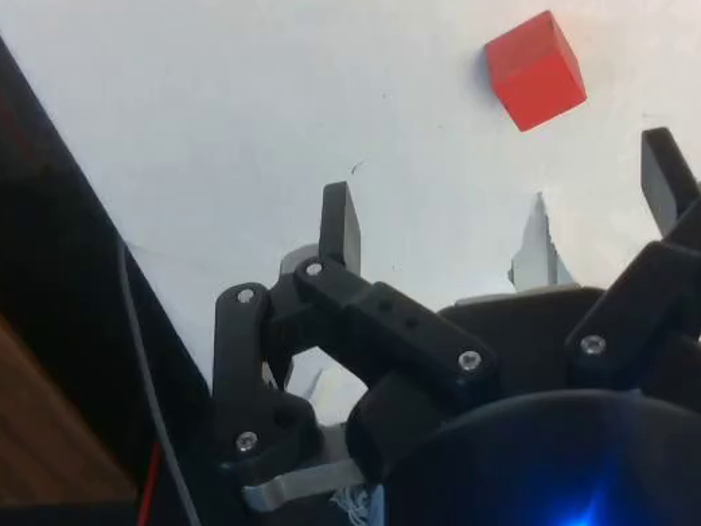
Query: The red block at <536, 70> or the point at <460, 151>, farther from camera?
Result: The point at <460, 151>
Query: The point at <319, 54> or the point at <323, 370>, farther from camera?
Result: The point at <323, 370>
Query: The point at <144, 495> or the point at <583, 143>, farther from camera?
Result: The point at <144, 495>
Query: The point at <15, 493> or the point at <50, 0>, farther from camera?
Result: The point at <15, 493>
